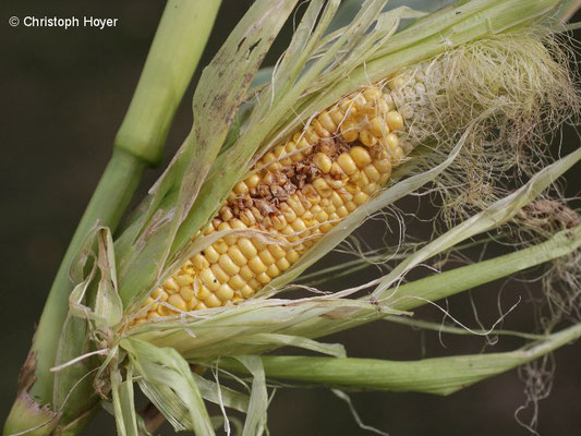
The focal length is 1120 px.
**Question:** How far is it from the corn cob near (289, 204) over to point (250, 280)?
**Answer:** 1.5 inches

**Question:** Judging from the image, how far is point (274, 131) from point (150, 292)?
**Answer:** 3.4 inches

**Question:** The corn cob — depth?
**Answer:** 18.9 inches

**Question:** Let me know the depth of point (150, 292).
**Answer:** 18.6 inches

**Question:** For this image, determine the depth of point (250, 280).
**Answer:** 19.2 inches

